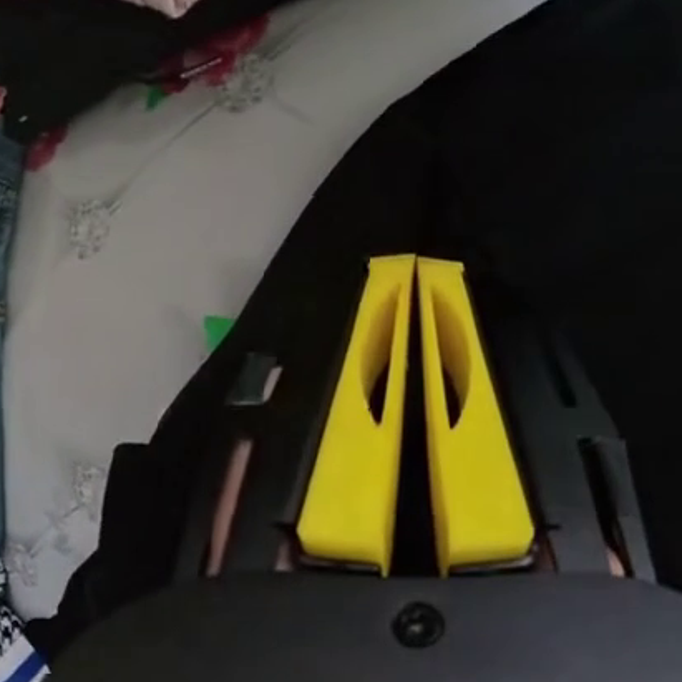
The camera is separated from the surface at (40, 307) by 25 centimetres.
The vector from the surface at (93, 492) to the surface at (131, 382) has a length of 7 centimetres.
The surface at (93, 492) sits 24 centimetres from the camera.
The z-distance from the camera to the surface at (131, 382) is 23 centimetres.
The surface at (193, 108) has a depth from the camera of 22 centimetres.
